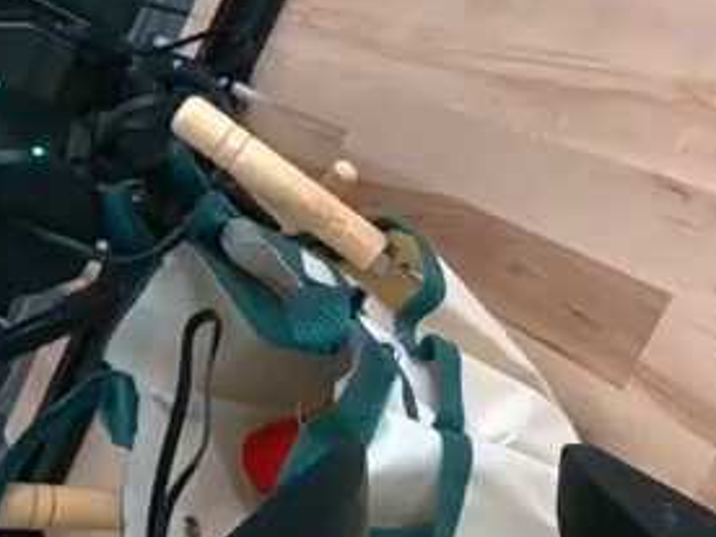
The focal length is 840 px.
depth of the surface at <50, 460>:
729 millimeters.
depth of the surface at <214, 190>:
351 millimeters.
depth of the surface at <706, 330>:
312 millimeters.
depth of the surface at <92, 71>:
607 millimeters.
